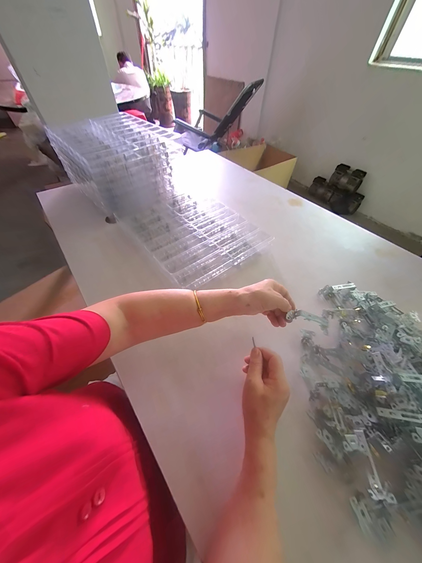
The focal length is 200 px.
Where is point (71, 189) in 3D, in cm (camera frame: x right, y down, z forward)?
(-61.3, -40.4, 86.9)

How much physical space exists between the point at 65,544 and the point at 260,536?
0.21 m

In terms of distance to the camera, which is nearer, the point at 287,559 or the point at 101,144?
the point at 287,559

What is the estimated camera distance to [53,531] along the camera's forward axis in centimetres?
16.1

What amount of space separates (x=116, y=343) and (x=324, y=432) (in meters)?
0.38

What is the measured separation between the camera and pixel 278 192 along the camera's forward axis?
91.9 cm

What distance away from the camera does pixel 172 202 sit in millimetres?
774

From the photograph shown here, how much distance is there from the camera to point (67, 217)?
0.76m

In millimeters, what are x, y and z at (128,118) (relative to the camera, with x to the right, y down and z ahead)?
(-372, -734, 889)

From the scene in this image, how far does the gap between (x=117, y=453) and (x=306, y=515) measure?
317 mm

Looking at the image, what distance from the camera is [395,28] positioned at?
62.47 inches

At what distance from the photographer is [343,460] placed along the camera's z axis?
31.4 centimetres

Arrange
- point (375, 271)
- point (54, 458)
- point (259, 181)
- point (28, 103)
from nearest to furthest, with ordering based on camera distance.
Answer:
point (54, 458) → point (375, 271) → point (259, 181) → point (28, 103)

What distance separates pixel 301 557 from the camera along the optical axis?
283mm

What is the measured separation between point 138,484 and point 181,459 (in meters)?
0.14

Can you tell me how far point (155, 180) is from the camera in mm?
758

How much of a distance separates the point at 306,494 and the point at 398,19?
9.840ft

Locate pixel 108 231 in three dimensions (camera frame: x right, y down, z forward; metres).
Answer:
(-0.366, -0.179, 0.705)

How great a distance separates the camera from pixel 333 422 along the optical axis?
1.112 ft

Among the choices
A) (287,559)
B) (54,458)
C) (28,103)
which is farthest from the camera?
(28,103)

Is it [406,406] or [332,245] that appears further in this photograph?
[332,245]

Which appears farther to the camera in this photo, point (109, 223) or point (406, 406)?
point (109, 223)

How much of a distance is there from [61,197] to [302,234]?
988 mm
